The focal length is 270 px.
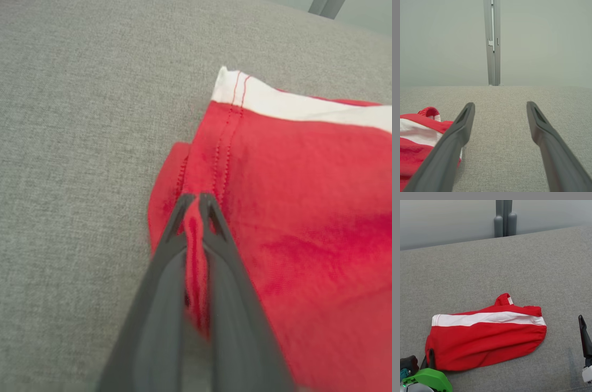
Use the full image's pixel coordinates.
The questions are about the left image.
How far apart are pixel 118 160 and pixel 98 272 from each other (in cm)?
5.6

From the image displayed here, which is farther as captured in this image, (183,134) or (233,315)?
(183,134)

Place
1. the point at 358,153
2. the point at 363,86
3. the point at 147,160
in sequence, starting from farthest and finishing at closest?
the point at 363,86, the point at 147,160, the point at 358,153

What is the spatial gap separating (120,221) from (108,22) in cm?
16.8

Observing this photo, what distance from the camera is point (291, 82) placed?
0.198m

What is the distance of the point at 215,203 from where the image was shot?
95 mm

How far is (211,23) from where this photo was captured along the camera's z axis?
0.228m

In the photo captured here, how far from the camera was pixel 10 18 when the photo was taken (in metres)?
0.181

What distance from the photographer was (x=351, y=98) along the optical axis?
0.670 ft

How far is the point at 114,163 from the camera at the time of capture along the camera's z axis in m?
0.134

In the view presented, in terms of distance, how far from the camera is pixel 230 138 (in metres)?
0.124

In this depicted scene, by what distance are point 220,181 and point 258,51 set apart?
0.506 feet

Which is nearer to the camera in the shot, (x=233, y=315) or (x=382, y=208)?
(x=233, y=315)

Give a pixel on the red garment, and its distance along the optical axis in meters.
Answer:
[330,228], 0.110 meters

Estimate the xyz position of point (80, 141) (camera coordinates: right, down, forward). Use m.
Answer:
(-0.060, -0.028, 0.136)

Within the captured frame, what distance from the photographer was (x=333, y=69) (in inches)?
8.80

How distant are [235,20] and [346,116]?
0.552 ft

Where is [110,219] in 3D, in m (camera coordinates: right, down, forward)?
(-0.039, 0.011, 0.120)
